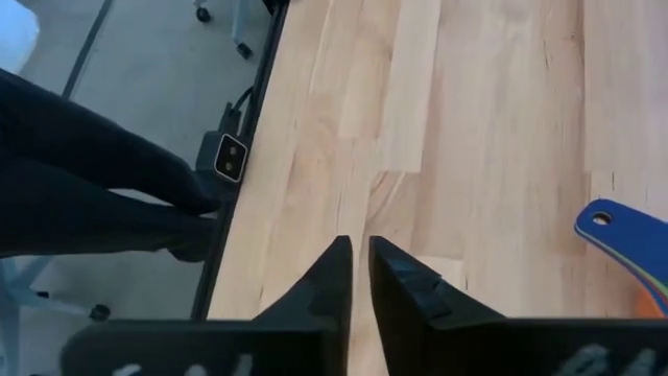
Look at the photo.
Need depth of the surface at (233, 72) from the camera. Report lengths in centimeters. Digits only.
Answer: 155.4
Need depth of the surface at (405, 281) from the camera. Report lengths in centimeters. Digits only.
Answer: 7.6
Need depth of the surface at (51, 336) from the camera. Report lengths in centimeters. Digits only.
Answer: 144.8
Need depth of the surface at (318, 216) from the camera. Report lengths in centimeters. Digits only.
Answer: 34.9
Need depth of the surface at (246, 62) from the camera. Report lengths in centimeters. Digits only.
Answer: 154.8
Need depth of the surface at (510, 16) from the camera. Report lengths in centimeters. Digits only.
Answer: 35.4
